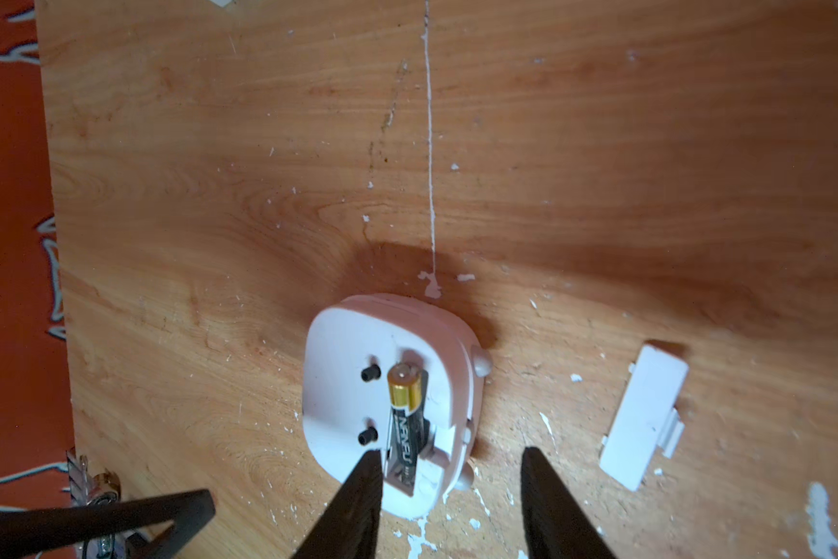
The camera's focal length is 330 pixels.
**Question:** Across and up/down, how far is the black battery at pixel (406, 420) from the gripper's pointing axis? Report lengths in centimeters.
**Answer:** left by 2.1 centimeters, down by 2.4 centimeters

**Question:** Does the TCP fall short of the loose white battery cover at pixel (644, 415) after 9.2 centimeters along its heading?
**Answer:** no

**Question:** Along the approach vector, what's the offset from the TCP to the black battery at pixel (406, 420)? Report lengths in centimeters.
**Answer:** about 3.8 centimeters

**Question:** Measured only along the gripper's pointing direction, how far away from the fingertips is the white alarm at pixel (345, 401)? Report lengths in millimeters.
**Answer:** about 59 millimeters

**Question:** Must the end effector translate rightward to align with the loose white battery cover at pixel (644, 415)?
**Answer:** yes

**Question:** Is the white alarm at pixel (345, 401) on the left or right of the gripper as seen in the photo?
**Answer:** left

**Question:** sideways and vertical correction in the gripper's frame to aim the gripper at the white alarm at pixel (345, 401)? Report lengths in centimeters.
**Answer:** left by 5.6 centimeters, down by 3.6 centimeters

